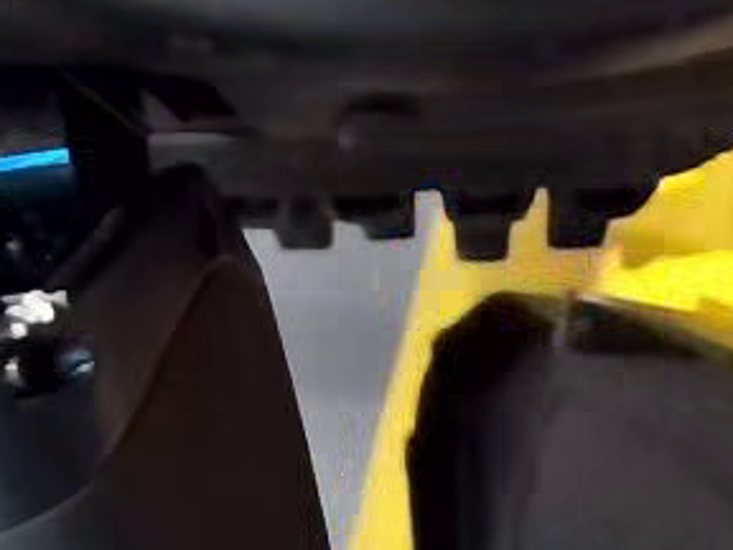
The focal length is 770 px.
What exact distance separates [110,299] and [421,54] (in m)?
0.028

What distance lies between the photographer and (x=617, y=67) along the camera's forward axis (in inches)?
2.19

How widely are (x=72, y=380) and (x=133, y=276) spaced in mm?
11

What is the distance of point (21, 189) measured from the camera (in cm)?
6.2

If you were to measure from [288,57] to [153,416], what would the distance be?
0.093 ft

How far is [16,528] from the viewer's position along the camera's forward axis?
0.048 meters

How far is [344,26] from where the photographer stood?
52 mm

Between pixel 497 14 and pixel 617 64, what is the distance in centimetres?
1.0

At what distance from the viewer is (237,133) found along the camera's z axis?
73 millimetres

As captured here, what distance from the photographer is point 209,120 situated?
0.070 meters

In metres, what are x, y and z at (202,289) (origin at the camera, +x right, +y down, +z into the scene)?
(-0.015, 0.001, 0.069)

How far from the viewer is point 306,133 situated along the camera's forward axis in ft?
0.237

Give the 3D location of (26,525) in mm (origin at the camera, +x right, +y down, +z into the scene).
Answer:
(-22, 16, 49)

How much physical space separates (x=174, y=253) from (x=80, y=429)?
0.019 meters

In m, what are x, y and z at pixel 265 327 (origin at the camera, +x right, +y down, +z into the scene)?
(-0.010, 0.005, 0.079)

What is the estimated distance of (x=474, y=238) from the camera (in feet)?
0.383

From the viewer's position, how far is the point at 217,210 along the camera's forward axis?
0.258ft
